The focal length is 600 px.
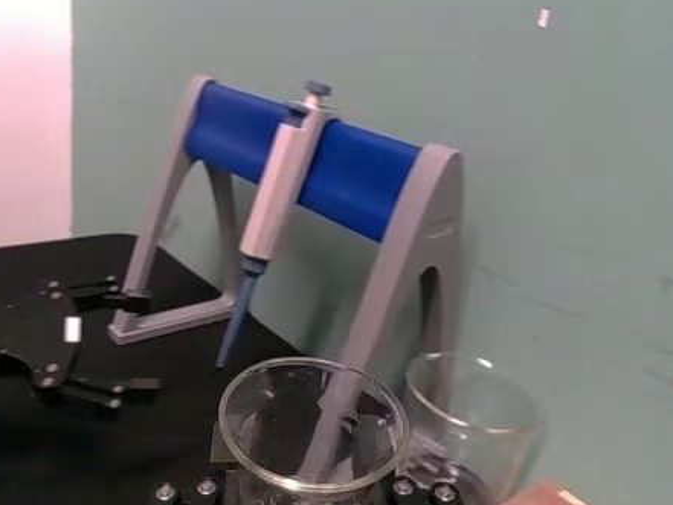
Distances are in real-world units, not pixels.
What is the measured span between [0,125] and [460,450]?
90.9 cm

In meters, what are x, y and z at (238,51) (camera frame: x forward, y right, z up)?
(0.658, -0.109, 0.224)

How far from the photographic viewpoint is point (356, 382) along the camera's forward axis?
0.174 m

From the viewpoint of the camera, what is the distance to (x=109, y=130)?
92.2 cm

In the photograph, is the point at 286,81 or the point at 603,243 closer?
the point at 603,243

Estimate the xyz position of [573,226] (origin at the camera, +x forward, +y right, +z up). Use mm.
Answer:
(428, 160, 18)

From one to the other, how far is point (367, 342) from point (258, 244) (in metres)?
0.111

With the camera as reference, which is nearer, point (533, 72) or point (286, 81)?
point (533, 72)

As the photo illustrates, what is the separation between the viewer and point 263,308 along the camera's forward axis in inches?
27.35

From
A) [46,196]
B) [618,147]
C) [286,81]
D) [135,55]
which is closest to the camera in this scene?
[618,147]

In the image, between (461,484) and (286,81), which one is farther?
(286,81)

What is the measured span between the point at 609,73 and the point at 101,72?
30.16 inches

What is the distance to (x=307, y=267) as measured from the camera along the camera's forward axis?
24.84 inches

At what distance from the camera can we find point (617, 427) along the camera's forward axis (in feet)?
1.397

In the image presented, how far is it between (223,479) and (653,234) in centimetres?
33.8

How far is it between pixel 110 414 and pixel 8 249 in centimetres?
48.0

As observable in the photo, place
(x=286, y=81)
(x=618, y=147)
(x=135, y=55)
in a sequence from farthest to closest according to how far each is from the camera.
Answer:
(x=135, y=55)
(x=286, y=81)
(x=618, y=147)

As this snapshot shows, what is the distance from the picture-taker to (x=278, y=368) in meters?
0.172

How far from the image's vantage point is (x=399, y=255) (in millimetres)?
392

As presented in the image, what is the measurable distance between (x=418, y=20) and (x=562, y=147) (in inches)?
6.20

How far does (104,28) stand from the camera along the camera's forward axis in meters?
0.883

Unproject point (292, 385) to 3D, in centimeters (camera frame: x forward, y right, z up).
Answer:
(17.5, -1.3, -3.9)

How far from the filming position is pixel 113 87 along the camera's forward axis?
0.887 m
